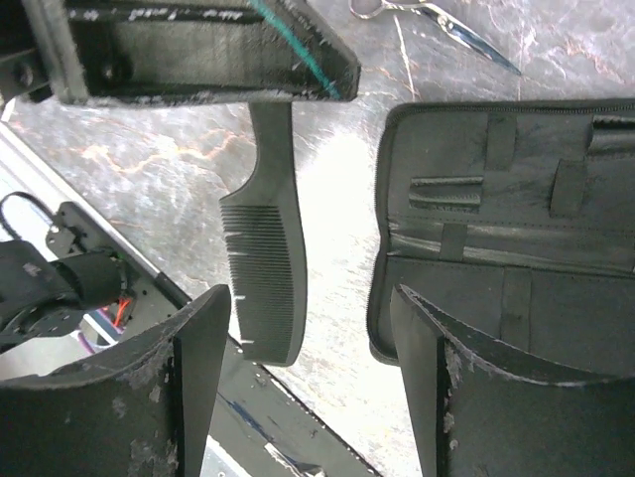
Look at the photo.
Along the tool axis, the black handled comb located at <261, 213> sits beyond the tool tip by 1 in.
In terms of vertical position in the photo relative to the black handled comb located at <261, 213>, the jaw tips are further down.
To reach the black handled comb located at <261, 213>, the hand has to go left.
